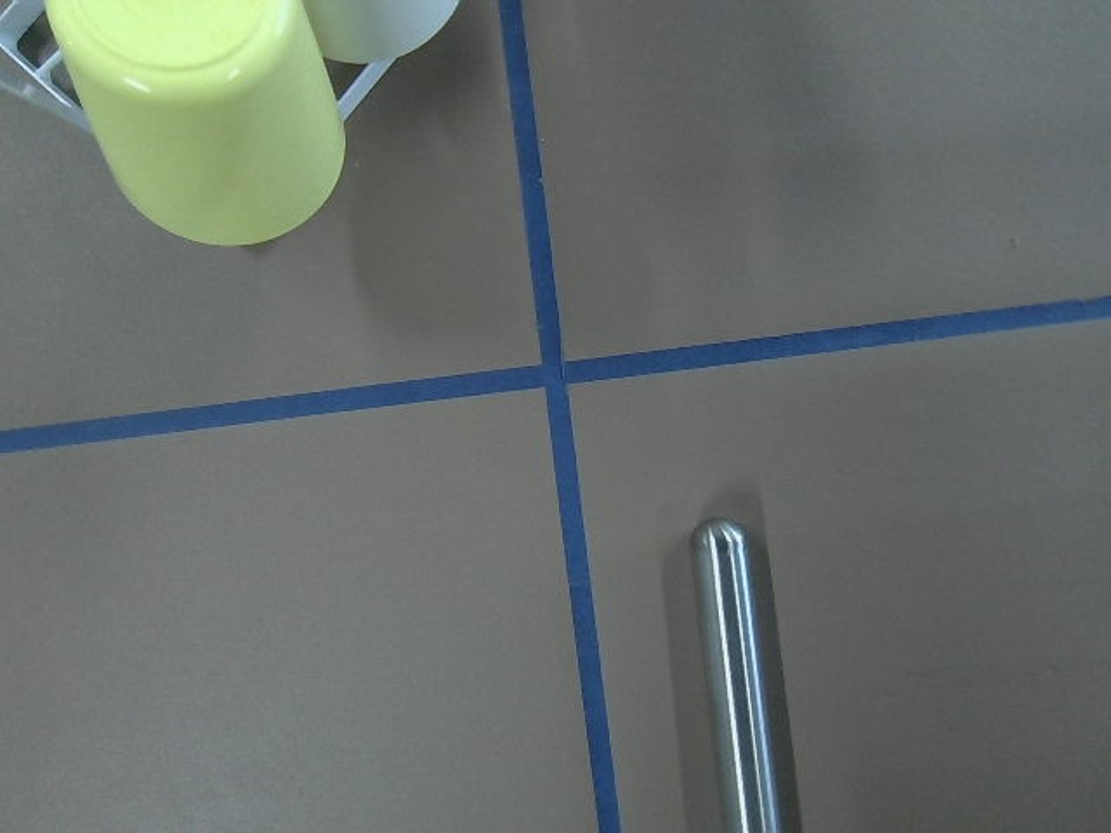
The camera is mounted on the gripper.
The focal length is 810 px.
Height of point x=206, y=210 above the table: 4 inches
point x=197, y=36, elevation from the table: 6 inches
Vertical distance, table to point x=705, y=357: 0 inches
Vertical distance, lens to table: 14 inches
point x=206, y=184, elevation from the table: 5 inches
